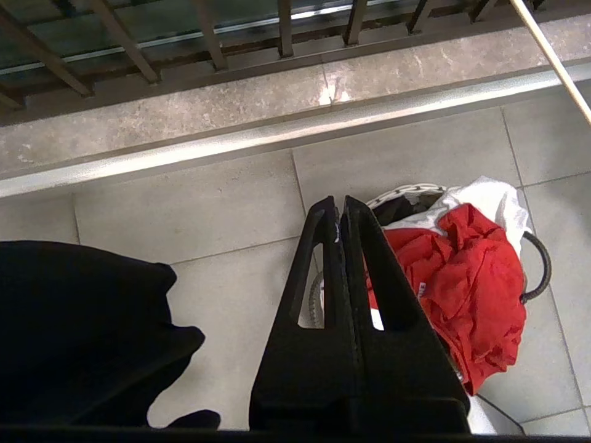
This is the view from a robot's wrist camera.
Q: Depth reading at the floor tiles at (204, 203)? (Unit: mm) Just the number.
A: 1088
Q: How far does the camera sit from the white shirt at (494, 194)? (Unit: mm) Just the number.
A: 730
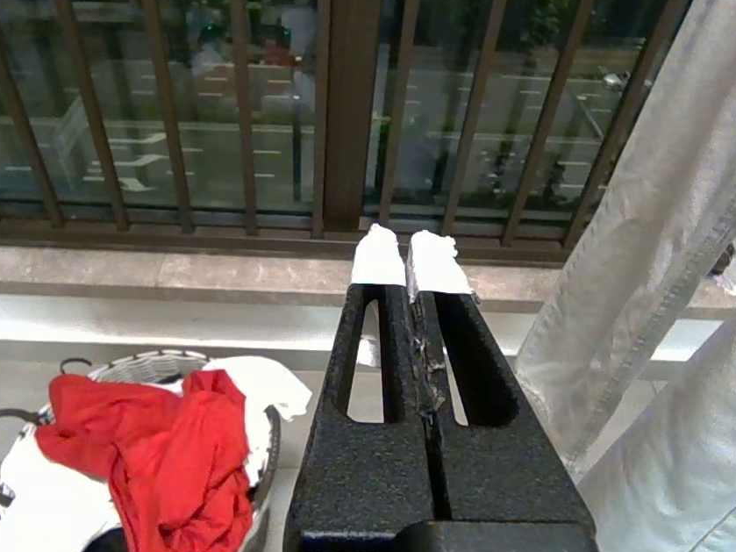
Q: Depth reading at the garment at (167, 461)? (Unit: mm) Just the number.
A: 691
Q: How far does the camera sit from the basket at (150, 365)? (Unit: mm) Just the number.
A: 759
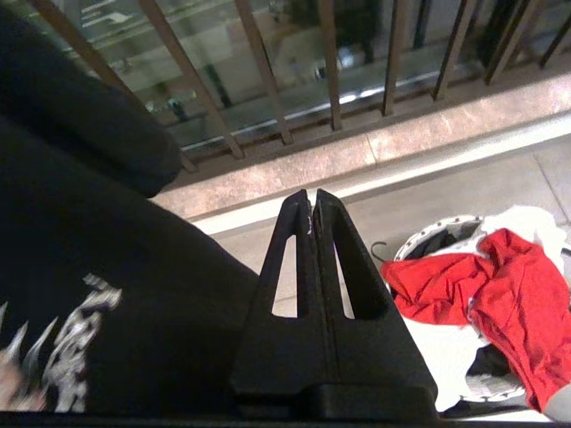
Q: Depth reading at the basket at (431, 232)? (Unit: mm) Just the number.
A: 889
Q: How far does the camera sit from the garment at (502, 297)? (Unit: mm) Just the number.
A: 734
